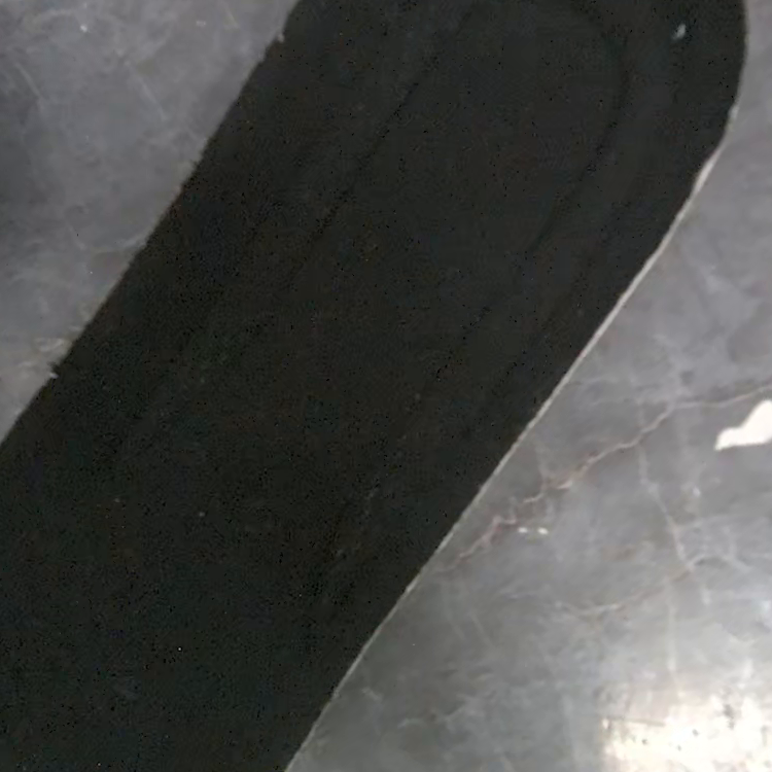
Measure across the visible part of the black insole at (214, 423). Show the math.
Physical size: about 7.1 cm
Opposite edges: (84, 327), (416, 574)
Apparent size = sqrt((416 - 84)^2 + (574 - 327)^2) = 414 px
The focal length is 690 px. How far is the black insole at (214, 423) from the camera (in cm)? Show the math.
Depth = focal length * physical size / apparent size = 690 * 7.1 / 414 = 11.8 cm
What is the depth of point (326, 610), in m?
0.123
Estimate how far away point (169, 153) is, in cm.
12.2
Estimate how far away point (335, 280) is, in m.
0.118
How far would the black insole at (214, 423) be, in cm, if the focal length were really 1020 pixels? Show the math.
Depth = focal length * physical size / apparent size = 1020 * 7.1 / 414 = 17.5 cm
